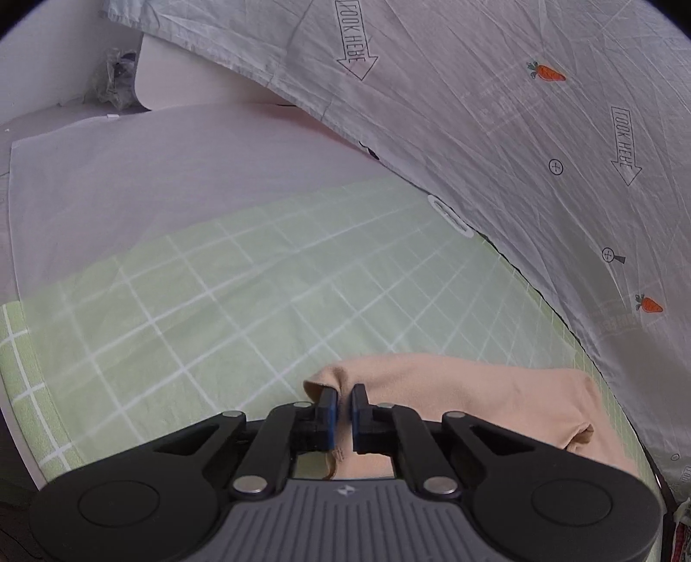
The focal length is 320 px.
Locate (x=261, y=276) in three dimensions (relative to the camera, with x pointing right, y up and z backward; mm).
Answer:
(-63, 30, -238)

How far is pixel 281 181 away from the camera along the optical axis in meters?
0.322

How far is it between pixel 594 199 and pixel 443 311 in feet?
1.327

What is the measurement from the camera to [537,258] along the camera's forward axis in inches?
20.68

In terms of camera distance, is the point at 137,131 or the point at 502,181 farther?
the point at 502,181

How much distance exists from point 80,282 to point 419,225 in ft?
1.277

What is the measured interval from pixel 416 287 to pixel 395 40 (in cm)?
39.3

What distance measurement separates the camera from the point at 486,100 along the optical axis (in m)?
0.413

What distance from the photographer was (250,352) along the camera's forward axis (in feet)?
0.654

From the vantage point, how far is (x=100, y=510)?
0.041 meters

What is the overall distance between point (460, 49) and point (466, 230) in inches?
12.49

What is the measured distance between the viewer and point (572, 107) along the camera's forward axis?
1.182ft

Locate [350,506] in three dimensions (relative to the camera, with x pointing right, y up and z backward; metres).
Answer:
(0.001, -0.037, -0.054)

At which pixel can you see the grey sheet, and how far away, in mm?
(497, 130), 438 mm

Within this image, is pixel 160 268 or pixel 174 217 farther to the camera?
pixel 174 217

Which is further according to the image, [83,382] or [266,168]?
[266,168]

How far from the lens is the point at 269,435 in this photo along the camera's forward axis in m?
0.081

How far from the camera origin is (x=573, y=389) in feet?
1.200
